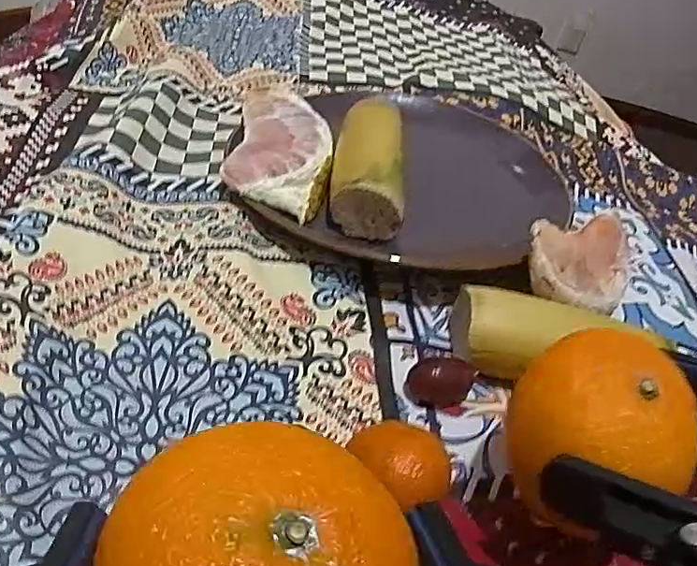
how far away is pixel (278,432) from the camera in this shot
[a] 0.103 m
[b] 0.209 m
[a]
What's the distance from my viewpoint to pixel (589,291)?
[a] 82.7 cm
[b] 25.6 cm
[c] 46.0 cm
[b]
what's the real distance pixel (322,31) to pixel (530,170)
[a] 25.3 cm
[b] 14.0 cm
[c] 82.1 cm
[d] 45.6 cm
[a]
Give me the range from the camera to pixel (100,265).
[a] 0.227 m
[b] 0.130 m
[a]
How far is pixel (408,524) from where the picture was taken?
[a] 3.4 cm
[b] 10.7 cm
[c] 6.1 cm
[b]
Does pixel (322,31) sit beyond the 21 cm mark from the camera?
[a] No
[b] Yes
[b]
